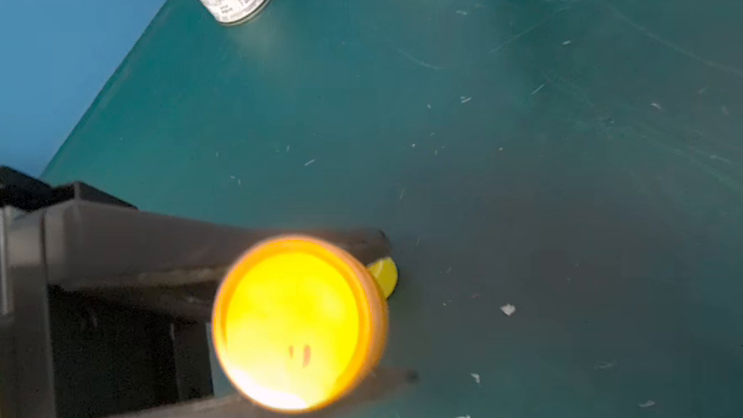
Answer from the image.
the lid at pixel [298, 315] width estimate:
0.034m
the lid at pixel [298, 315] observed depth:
0.114m
